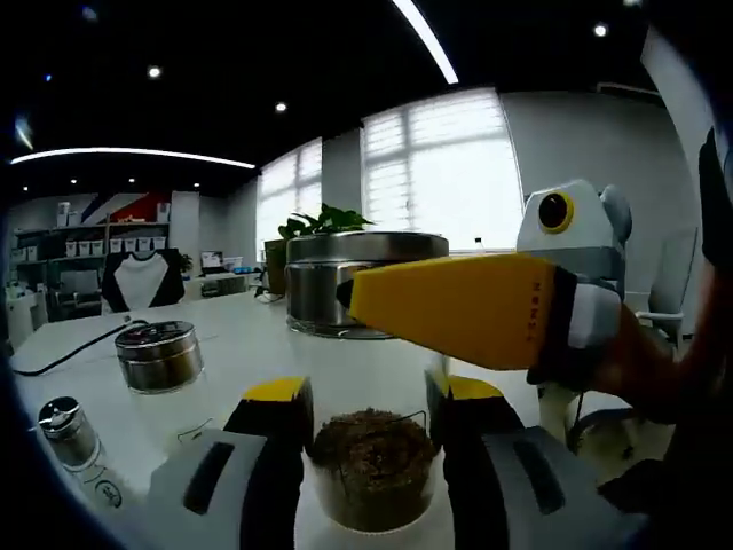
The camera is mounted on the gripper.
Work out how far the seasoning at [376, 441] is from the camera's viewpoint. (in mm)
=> About 72 millimetres.
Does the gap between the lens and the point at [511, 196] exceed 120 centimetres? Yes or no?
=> yes
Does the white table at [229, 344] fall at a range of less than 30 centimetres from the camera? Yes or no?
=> no
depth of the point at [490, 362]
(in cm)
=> About 4.6 centimetres.
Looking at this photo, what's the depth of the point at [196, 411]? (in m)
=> Maybe 0.083 metres.
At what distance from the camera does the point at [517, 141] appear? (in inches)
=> Maybe 67.8 inches.
